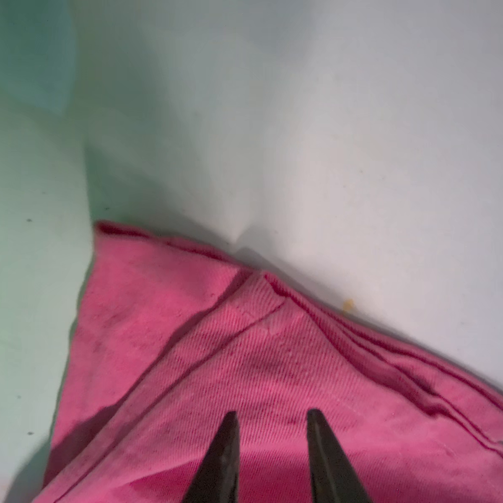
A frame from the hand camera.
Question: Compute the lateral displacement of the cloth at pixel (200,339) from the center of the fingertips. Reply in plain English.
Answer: The arm's lateral step to align the jaws with the cloth at pixel (200,339) is 1.2 inches to the left.

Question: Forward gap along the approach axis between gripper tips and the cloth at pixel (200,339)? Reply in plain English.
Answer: In the pointing direction, the distance still to close between the jaws and the cloth at pixel (200,339) is 1.4 inches.

